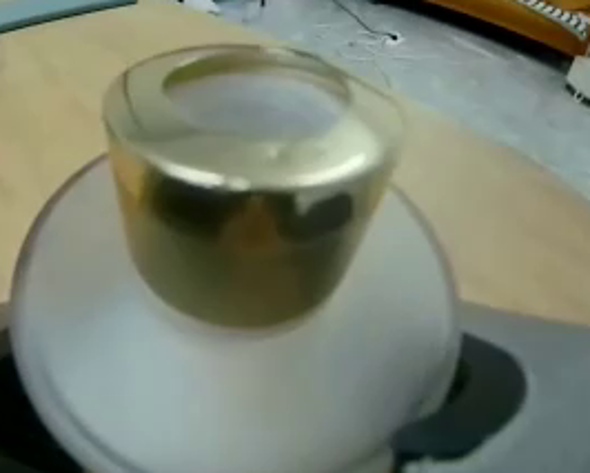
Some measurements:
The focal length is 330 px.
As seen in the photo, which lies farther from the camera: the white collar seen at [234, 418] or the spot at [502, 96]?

the spot at [502, 96]

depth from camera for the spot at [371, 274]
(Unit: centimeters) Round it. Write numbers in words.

nine centimetres

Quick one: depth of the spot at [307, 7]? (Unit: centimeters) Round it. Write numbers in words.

one hundred ninety-two centimetres

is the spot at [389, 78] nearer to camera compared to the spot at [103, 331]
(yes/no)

no

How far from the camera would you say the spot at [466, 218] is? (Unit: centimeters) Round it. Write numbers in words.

seventeen centimetres

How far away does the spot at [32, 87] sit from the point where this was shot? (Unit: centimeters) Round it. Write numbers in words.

seventeen centimetres

